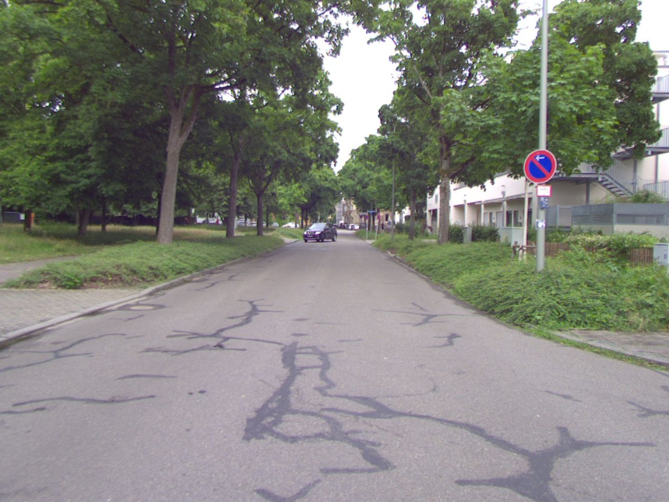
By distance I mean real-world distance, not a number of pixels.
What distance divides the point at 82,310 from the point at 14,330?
1794 mm

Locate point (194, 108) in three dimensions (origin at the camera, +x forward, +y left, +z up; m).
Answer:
(18.06, 4.70, 4.57)

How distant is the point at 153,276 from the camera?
13.3m

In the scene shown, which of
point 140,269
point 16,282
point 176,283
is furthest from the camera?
point 176,283

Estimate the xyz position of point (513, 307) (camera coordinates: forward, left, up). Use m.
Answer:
(9.63, -3.01, -0.90)

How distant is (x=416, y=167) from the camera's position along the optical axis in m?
34.0

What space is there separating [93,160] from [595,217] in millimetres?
22996

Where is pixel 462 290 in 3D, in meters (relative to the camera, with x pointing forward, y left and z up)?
(12.81, -2.87, -0.85)

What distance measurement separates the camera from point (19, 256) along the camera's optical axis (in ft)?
54.9

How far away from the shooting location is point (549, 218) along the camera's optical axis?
108 ft

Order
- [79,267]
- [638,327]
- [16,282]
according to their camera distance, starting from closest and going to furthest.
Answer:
1. [638,327]
2. [16,282]
3. [79,267]

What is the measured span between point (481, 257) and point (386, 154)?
19.1 metres

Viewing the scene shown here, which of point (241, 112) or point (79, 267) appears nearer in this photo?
point (79, 267)

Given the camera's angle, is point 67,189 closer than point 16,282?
No

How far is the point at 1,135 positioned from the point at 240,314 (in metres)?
20.3

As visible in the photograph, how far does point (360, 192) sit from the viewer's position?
6300cm

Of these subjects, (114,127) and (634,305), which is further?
(114,127)

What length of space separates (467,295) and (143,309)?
22.2ft

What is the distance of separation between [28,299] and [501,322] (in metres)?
8.20

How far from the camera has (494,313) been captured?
1008 cm

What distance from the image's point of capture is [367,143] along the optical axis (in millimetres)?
61355

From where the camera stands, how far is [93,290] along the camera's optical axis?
1121 centimetres

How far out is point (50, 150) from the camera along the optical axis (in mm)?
21711
